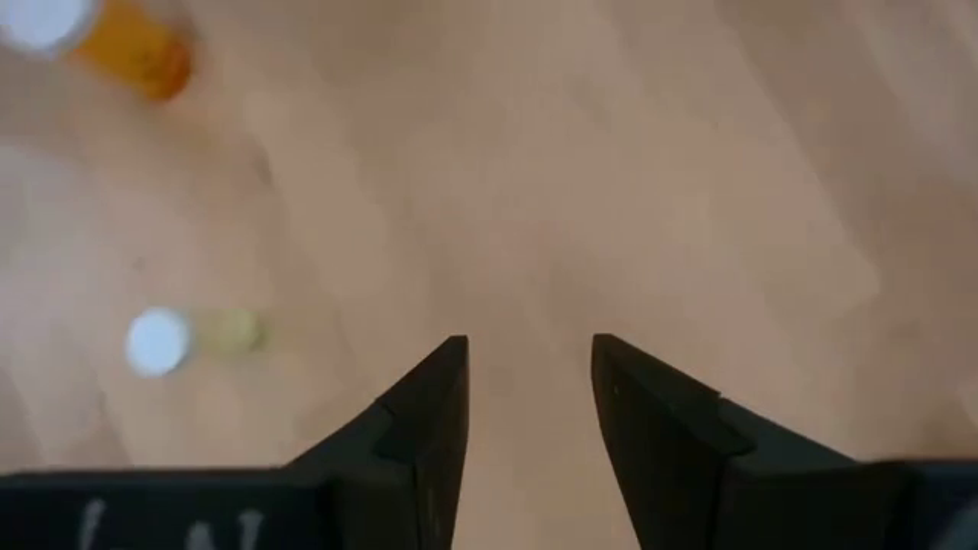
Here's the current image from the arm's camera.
Question: Using top-left origin pixel coordinates, which of the white cap seen at (161, 335) or the white-capped orange bottle seen at (103, 32) has the maximum vertical coordinate? Answer in JSON.
Answer: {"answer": "the white cap"}

Question: Would the right arm have the shorter reach to the white-capped orange bottle seen at (103, 32), if arms stood at the photo's left and right edges? Answer in JSON.
Answer: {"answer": "no"}

Question: Cropping away the half of the image without the white cap seen at (161, 335), which half would be kept, right or left? Answer in JSON.
Answer: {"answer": "left"}

Question: To slide the white cap seen at (161, 335) toward the centre of the photo, which side of it should I push, left or right? Answer in JSON.
Answer: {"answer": "left"}

